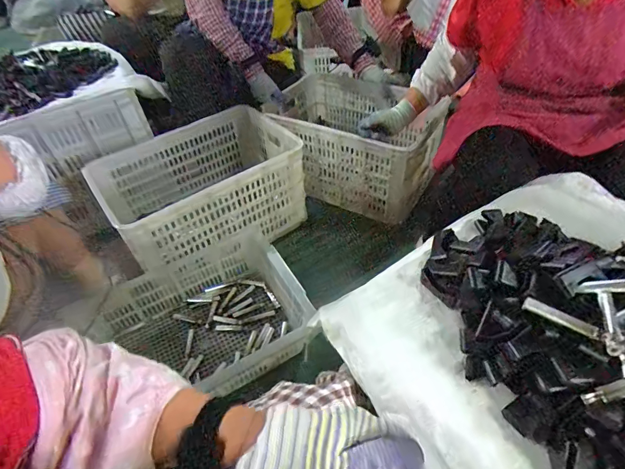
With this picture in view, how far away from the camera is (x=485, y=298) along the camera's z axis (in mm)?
455

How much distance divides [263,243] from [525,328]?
0.772 metres

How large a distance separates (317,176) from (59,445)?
41.40 inches

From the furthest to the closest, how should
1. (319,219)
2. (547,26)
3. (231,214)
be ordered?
(319,219), (231,214), (547,26)

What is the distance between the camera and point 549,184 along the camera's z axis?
0.644 meters

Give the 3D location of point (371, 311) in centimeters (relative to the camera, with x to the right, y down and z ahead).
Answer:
(7.9, 10.3, 49.9)

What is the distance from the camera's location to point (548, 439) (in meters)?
0.363

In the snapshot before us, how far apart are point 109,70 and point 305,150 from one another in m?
0.634

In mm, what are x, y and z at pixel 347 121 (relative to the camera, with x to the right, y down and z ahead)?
(137, -441, 1443)

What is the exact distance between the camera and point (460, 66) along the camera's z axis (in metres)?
0.973

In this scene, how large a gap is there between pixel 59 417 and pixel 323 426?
205mm

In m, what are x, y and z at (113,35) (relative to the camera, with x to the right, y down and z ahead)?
(-0.913, -0.915, 1.705)

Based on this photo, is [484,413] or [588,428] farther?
[484,413]

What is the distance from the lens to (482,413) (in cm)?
39.4

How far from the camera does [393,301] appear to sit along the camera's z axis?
1.651 ft

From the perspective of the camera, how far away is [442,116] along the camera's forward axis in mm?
1066

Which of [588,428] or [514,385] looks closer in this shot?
[588,428]

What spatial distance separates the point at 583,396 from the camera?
36.0 centimetres

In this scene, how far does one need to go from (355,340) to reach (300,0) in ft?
4.362

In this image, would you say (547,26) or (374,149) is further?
(374,149)

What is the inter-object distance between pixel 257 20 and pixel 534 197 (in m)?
0.995

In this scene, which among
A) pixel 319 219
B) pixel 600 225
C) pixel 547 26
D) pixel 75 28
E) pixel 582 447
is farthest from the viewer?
pixel 75 28

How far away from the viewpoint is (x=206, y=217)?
3.203 feet
